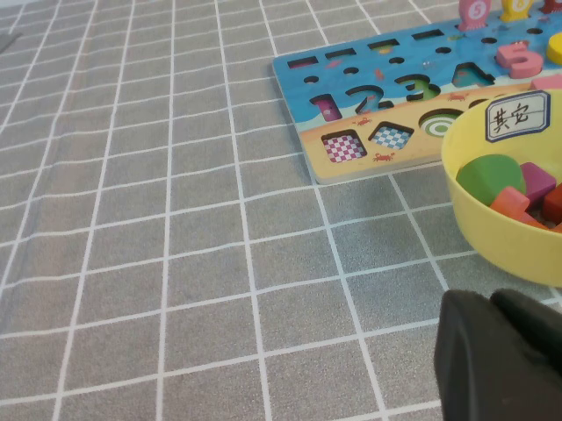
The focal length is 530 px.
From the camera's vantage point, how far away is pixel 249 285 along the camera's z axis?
288 mm

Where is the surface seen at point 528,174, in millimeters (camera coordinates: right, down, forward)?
(135, -22, 296)

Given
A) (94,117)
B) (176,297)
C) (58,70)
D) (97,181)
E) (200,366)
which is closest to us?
(200,366)

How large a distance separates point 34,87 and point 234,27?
0.20 metres

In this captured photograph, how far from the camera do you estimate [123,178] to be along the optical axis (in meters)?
0.38

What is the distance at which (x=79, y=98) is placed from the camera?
0.48 m

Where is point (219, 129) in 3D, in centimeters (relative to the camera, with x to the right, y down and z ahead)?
(-4.9, -6.7, 41.0)

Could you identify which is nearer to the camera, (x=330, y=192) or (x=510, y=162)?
(x=510, y=162)

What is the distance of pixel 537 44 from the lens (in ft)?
1.40

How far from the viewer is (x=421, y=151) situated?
347 millimetres

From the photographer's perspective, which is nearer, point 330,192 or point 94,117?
point 330,192

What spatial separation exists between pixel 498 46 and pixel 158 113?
0.918 ft

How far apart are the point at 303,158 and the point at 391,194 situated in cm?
7.0

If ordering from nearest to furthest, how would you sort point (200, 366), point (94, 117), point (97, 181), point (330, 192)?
point (200, 366) < point (330, 192) < point (97, 181) < point (94, 117)

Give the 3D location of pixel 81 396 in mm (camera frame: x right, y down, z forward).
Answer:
(-94, 85, 253)

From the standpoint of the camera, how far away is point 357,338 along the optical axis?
0.25 metres

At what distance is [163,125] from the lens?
0.43 metres

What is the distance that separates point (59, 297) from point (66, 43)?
38.6 cm

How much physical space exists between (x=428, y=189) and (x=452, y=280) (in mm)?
71

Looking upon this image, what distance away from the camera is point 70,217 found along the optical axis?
14.00 inches

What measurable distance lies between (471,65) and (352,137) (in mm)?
126

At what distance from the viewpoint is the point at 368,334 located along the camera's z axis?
25.5cm

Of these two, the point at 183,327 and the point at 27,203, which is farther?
the point at 27,203
